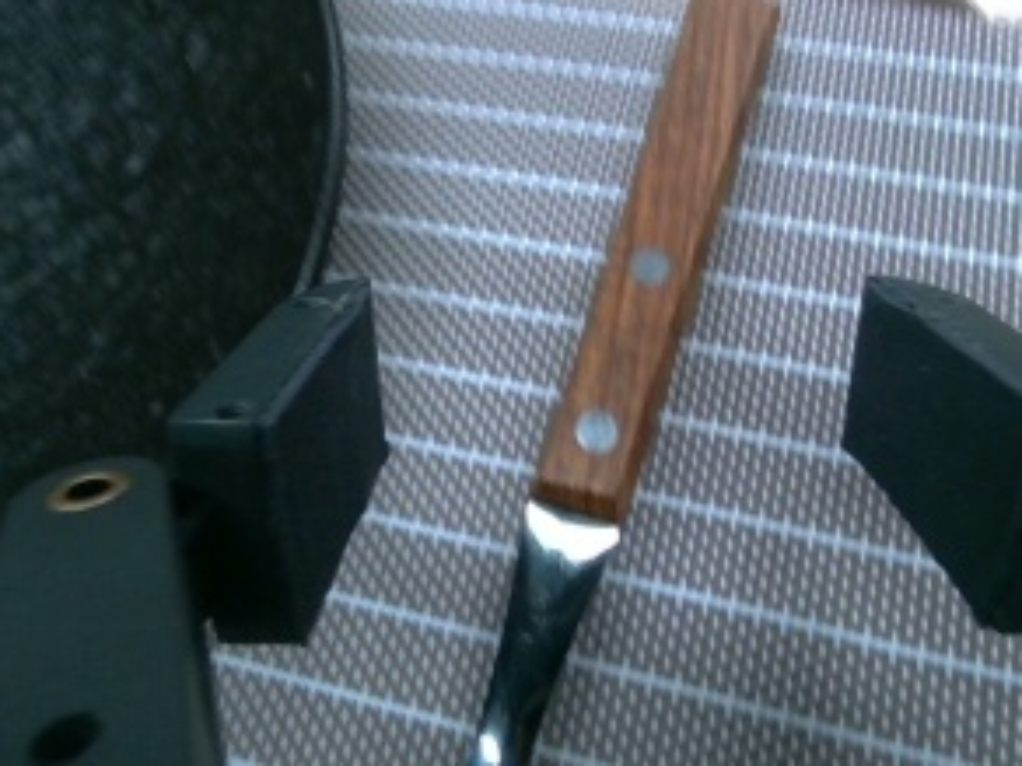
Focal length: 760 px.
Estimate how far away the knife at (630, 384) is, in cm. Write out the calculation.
Real size: about 1.3 cm
Opposite edges: (575, 366), (661, 394)
Apparent size = sqrt((661 - 575)^2 + (394 - 366)^2) = 90 px
Depth = focal length * real size / apparent size = 760 * 1.3 / 90 = 11.0 cm
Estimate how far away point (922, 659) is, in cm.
10.6
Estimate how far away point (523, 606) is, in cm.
10.2
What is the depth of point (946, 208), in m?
0.128
